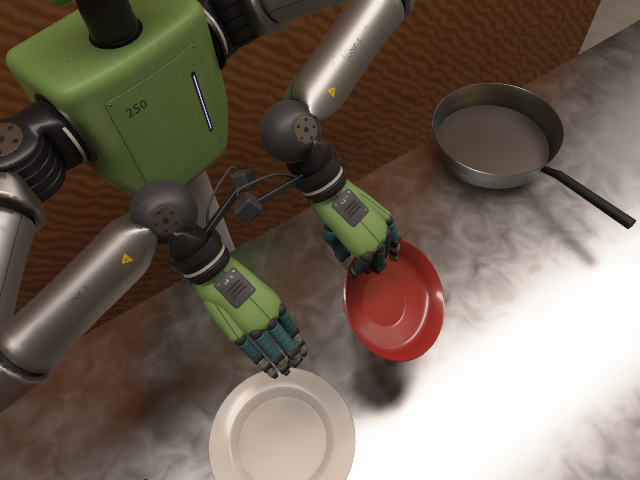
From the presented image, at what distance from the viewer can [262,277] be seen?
40.62 inches

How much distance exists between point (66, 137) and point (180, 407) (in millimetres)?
481

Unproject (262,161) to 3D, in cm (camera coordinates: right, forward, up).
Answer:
(-20.0, 180.0, 27.3)

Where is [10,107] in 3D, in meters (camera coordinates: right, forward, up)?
(-0.705, 1.181, 0.302)

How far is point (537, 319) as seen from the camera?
37.35 inches

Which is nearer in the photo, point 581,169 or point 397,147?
point 581,169

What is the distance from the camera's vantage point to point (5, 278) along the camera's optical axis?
0.656 m

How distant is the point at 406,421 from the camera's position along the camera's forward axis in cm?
86.5

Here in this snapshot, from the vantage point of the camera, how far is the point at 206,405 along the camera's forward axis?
90.0 centimetres

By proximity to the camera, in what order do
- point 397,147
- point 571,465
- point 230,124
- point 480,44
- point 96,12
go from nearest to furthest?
1. point 96,12
2. point 571,465
3. point 230,124
4. point 480,44
5. point 397,147

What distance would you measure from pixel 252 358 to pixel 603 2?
3.151 metres

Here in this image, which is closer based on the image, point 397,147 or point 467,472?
point 467,472

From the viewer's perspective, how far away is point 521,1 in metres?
1.999

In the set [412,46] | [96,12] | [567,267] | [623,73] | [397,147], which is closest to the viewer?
[96,12]

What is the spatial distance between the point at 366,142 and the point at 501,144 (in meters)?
0.943

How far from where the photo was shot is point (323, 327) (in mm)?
966

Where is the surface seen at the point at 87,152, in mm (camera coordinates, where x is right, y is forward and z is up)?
(-356, 794, 134)

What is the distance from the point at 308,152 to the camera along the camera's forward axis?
60.1 cm

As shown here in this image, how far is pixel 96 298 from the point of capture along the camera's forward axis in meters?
0.556

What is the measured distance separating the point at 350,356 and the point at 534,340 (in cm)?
33.0

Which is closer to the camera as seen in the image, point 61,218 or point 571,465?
point 571,465

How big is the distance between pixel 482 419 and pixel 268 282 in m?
0.459

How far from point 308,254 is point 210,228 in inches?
18.17
